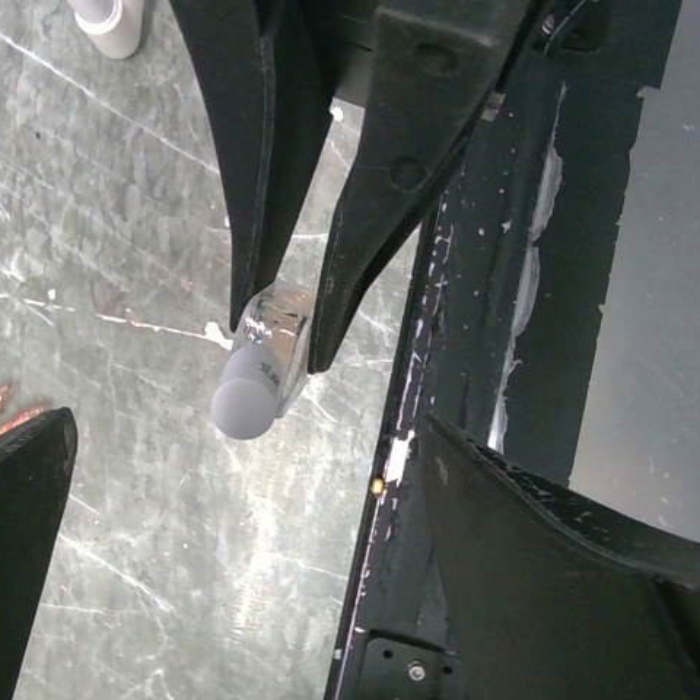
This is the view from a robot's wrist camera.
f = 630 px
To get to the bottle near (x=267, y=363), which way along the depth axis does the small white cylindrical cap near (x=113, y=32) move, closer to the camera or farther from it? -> closer
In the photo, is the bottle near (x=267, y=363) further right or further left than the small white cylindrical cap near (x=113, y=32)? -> right
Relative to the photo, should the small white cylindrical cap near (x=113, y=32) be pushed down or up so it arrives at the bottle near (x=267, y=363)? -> down
